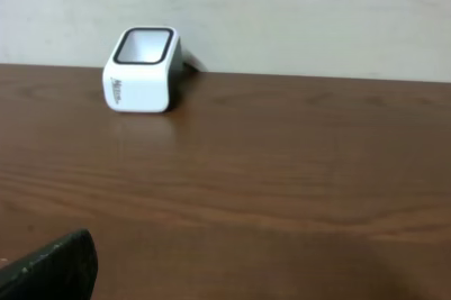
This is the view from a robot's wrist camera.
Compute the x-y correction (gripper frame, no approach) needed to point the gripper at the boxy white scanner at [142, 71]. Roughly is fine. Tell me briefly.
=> Go 17 centimeters to the left and 6 centimeters down.
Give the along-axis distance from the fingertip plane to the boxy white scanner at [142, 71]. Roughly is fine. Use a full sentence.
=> Along the tool axis, the boxy white scanner at [142, 71] sits beyond the tool tip by 38 centimeters.
